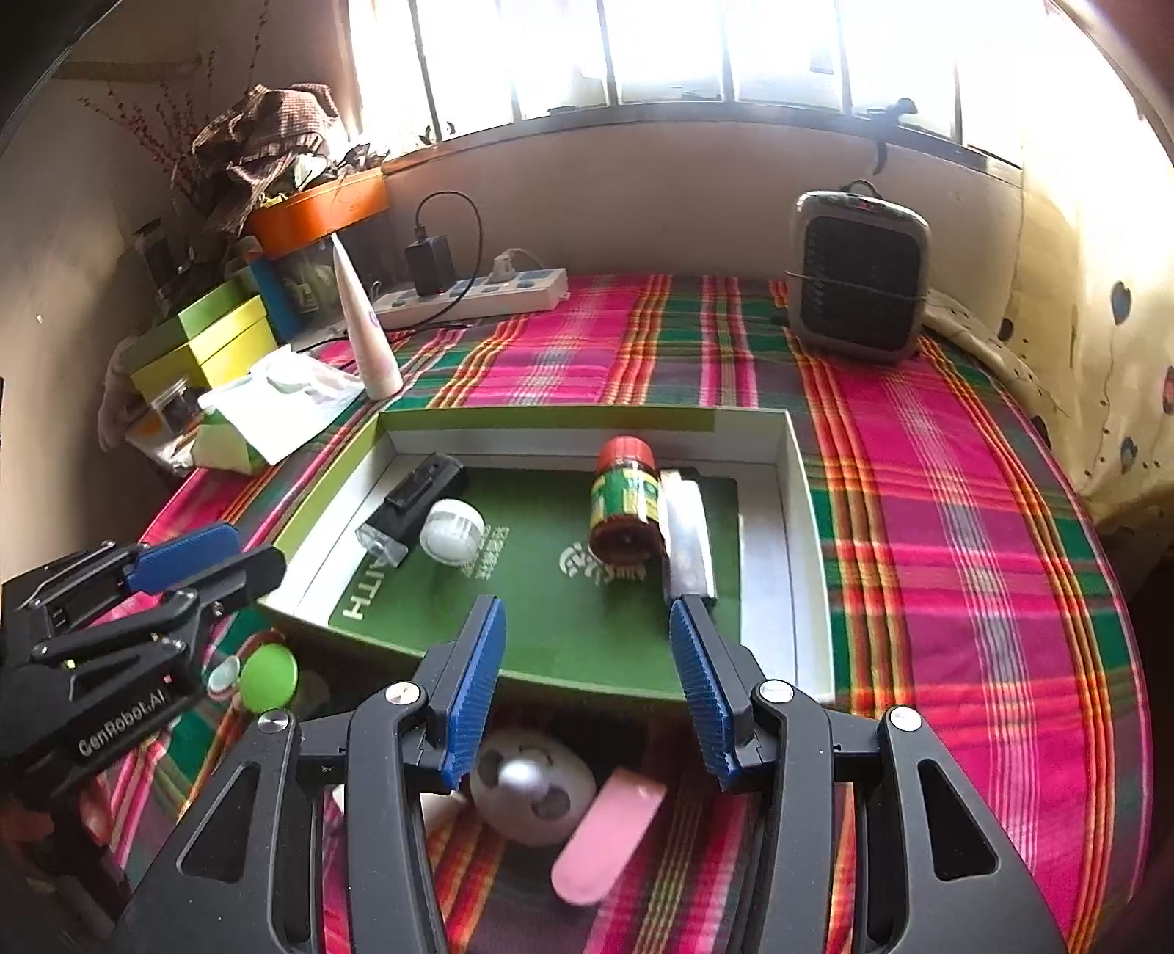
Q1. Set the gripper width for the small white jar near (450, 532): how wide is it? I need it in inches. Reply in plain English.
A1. The real width of the small white jar near (450, 532) is roughly 1.1 inches.

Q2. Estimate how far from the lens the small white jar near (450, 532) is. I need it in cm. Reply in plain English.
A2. Relative to the camera, the small white jar near (450, 532) sits at a depth of 19.6 centimeters.

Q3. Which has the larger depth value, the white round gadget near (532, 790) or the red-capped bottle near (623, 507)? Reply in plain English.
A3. In this photo, of the white round gadget near (532, 790) and the red-capped bottle near (623, 507), the more distant one is the red-capped bottle.

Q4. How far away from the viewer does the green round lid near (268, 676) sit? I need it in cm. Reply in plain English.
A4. From the viewpoint of this photo, the green round lid near (268, 676) is 14.0 centimeters away.

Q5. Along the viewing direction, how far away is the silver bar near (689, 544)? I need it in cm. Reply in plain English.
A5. The estimated depth of the silver bar near (689, 544) from the camera is 18.8 centimeters.

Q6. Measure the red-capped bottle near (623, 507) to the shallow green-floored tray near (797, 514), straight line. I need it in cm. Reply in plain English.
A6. Between the red-capped bottle near (623, 507) and the shallow green-floored tray near (797, 514), the distance is 7.7 centimeters.

